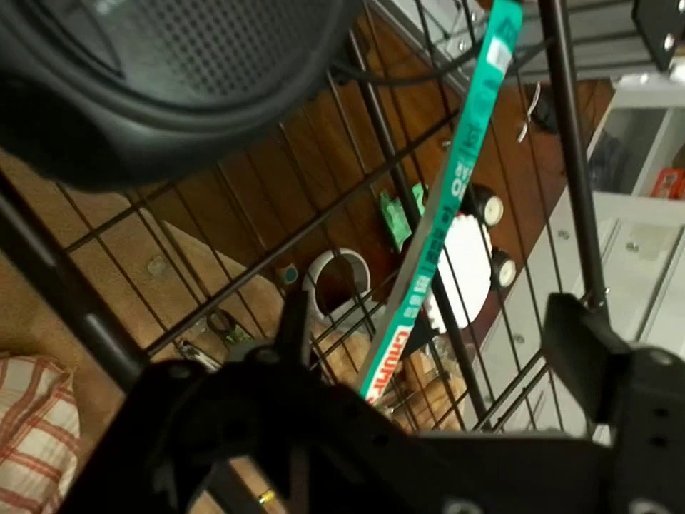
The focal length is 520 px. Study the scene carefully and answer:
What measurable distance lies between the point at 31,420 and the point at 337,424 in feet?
1.356

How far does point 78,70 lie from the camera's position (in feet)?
0.388

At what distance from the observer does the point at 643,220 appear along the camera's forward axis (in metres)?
1.699

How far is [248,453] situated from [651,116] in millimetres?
2129

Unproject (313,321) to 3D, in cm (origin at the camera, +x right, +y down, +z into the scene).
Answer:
(-3.3, 7.3, 59.1)

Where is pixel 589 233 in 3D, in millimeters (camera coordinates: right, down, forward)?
(170, -16, 367)

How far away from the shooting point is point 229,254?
21.09 inches

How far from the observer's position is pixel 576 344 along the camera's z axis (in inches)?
5.72

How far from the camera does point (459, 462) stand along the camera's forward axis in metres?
0.089

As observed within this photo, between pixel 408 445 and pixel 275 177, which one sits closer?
pixel 408 445

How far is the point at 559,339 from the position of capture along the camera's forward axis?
0.157m

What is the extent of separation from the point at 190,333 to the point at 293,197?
0.181m

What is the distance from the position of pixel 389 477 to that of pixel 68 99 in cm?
10.8

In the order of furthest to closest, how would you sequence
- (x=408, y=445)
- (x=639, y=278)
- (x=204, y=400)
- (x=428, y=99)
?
(x=639, y=278), (x=428, y=99), (x=204, y=400), (x=408, y=445)

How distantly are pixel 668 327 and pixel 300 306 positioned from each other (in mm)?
1664

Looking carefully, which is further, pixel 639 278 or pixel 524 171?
pixel 639 278

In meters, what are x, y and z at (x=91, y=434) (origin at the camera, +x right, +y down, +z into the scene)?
(-0.232, 0.164, 0.478)

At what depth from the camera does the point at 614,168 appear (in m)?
1.872

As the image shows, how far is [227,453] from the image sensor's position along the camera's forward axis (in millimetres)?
116

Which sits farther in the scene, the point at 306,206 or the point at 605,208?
the point at 605,208

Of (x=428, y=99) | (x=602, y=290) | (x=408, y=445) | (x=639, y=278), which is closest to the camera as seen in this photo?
(x=408, y=445)

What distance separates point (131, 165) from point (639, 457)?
12.6 cm

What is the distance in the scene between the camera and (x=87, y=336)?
6.52 inches
